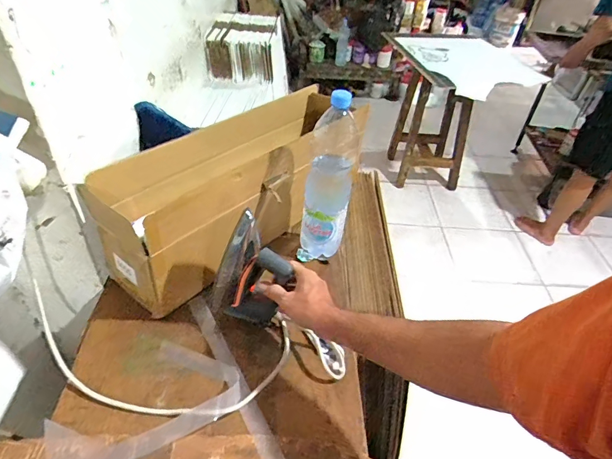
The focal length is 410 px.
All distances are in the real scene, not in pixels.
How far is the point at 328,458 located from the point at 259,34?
2.112 m

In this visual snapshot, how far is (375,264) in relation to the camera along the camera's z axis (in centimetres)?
86.5

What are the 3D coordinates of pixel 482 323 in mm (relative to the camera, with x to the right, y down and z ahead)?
(191, 102, 444)

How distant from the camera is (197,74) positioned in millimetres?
2001

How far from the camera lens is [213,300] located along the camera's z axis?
721mm

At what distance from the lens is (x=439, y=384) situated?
1.511 feet

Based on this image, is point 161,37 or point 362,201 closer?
point 362,201

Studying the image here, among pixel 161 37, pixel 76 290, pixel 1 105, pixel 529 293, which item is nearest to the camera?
pixel 1 105

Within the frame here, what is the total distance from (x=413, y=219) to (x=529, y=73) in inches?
35.25

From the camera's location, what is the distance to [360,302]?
78.6 centimetres

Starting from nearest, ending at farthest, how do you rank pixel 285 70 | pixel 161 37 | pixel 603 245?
pixel 161 37, pixel 603 245, pixel 285 70

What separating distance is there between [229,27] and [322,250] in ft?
5.813

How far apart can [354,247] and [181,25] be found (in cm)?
133.6

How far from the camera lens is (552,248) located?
2129mm

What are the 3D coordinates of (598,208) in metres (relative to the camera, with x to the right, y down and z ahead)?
(1.593, -0.114, 2.242)

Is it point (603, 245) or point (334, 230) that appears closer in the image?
point (334, 230)

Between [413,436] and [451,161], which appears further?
[451,161]

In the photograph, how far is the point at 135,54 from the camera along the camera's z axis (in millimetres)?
1269

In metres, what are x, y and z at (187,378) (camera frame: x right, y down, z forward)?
(-0.184, 0.232, 0.640)

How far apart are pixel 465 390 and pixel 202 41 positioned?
78.45 inches

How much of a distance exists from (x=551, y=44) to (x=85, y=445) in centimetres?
229.8

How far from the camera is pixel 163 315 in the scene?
707 millimetres

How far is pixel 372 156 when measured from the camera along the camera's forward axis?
8.877 ft
